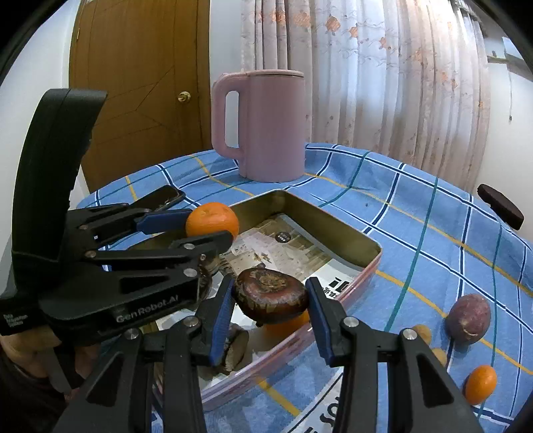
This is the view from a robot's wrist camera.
Input: Which has the larger distance to the camera, the small orange at x=213, y=217 or the dark-brown fruit at x=267, y=295?
a. the dark-brown fruit b. the small orange
Output: b
Input: Width across the dark-brown fruit at x=267, y=295, please.
a. 4 centimetres b. 2 centimetres c. 3 centimetres d. 6 centimetres
Output: a
